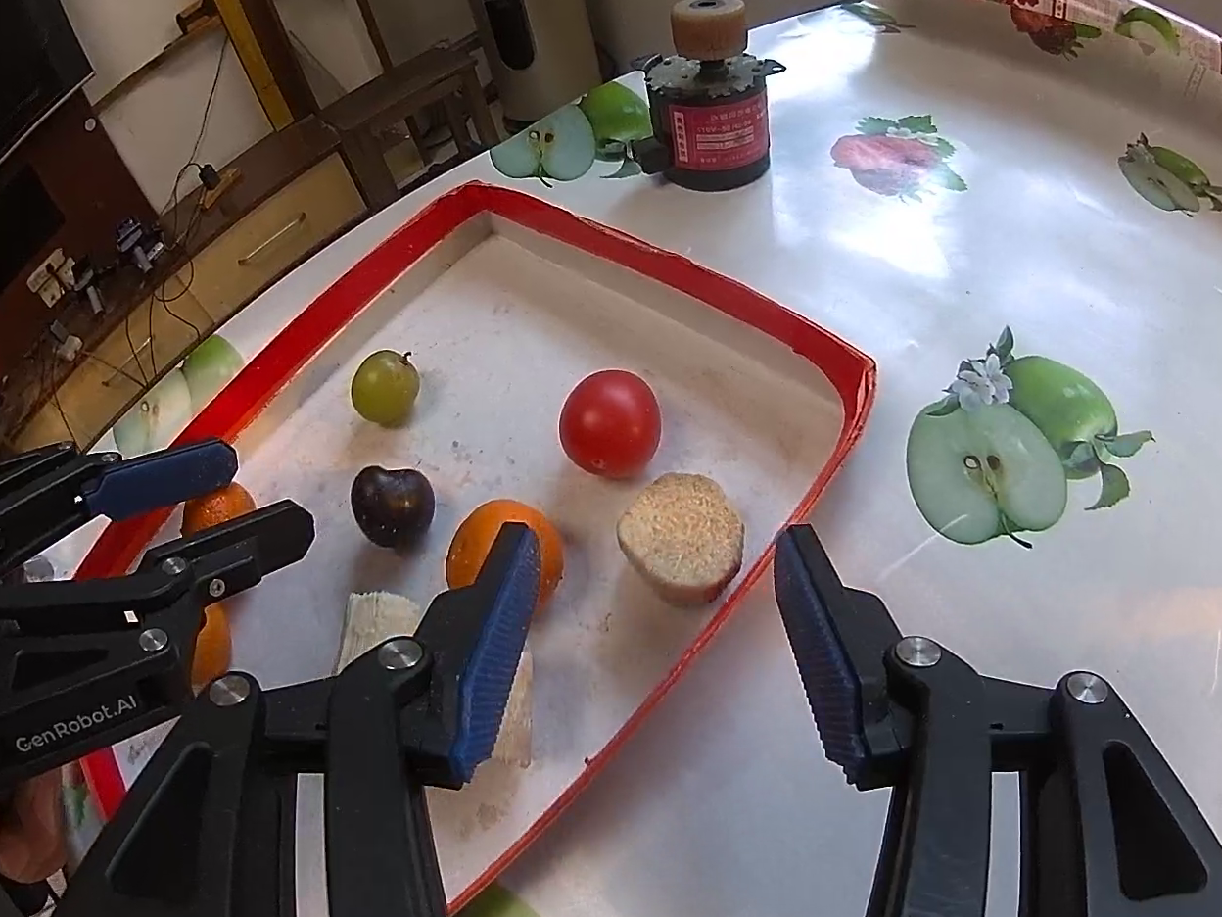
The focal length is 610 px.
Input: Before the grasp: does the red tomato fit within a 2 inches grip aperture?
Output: Yes
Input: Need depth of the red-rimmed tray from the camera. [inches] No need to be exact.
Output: 10 inches
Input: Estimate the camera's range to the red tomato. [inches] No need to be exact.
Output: 7 inches
